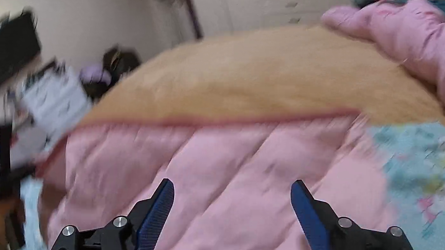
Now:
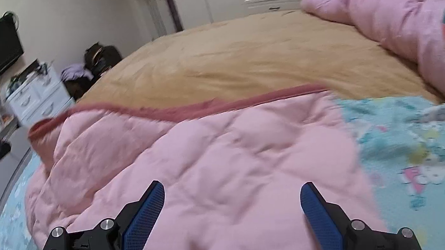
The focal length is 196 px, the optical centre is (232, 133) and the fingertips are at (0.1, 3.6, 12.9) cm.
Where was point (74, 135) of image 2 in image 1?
[91, 148]
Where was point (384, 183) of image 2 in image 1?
[399, 213]
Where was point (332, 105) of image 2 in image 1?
[360, 132]
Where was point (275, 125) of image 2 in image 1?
[304, 152]
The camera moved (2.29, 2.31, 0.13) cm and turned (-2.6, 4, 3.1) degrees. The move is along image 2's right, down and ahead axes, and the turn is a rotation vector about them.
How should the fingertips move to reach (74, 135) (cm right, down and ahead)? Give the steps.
Match in image 1: (91, 148)
Lens distortion: too large to triangulate
Depth ≈ 18.1 cm
Right of the camera ≈ -19.3 cm
Down from the camera ≈ 0.2 cm
Offset = (right, down, depth) − fingertips = (-19.3, 0.2, 18.1) − (0.1, 3.6, 12.9) = (-19.4, -3.4, 5.2) cm
Is that point where the fingertips would close? no
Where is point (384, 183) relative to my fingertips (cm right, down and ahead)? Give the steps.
Match in image 1: (399, 213)
Lens distortion: too large to triangulate
Depth ≈ 20.3 cm
Right of the camera ≈ 20.9 cm
Down from the camera ≈ 7.0 cm
Offset = (right, down, depth) − fingertips = (20.9, 7.0, 20.3) − (0.1, 3.6, 12.9) = (20.8, 3.4, 7.4) cm
Is that point where the fingertips would close? no
